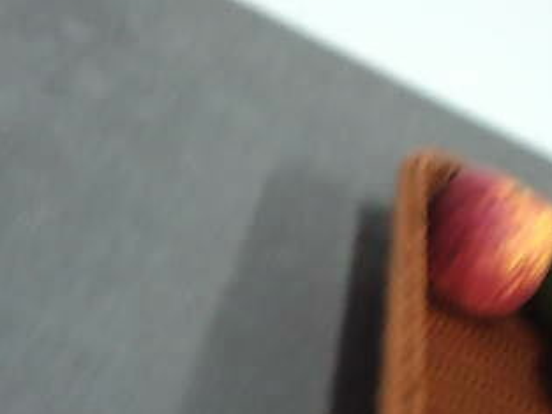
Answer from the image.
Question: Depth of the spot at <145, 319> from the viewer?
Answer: About 33.8 centimetres

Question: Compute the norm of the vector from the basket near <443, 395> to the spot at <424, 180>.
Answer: About 12.2 centimetres

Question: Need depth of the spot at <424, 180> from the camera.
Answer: About 42.8 centimetres

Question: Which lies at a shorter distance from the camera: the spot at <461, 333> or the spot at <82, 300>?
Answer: The spot at <82, 300>

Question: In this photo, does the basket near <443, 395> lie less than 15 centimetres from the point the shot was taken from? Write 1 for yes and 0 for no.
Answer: 0

